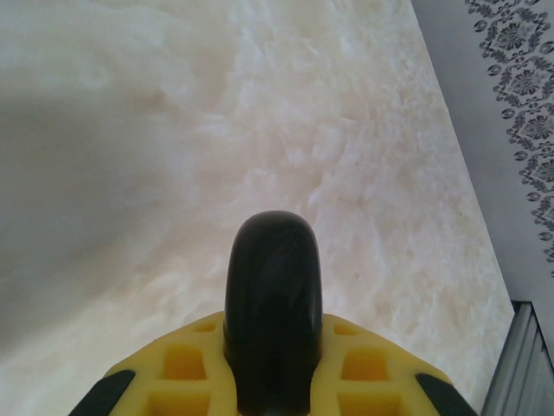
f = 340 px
Operator: which one closer to camera, the surface at (28, 160) or the surface at (553, 88)? Tell me briefly.
Robot: the surface at (28, 160)
Operator: Checking: how far is the surface at (166, 203) from my camera right now? (in centimeters) Tell me briefly.
Robot: Looks like 16.3 cm.
Operator: Which object, the surface at (62, 253) or the surface at (375, 39), has more distance to the camera? Answer in a sentence.
Robot: The more distant is the surface at (375, 39).
Operator: Compute the depth of the surface at (509, 29) in camera coordinates. (in centimeters) Tell me briefly.
Robot: 41.6 cm or so.
Operator: How far does the surface at (299, 237) lie from the point of view of this shot? (in centimeters) Tell me briefly.
Robot: 7.3 cm or so.
